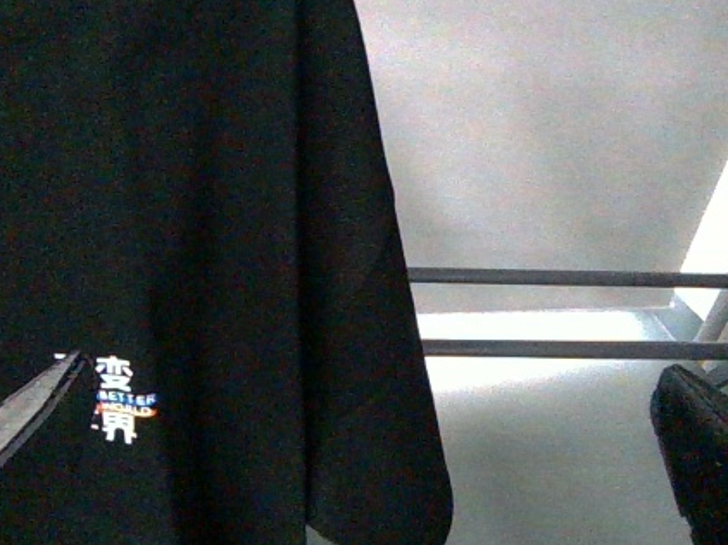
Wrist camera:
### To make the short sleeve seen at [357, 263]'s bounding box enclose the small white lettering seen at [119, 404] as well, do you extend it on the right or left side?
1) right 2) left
2

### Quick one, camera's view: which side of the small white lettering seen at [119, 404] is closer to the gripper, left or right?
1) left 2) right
2

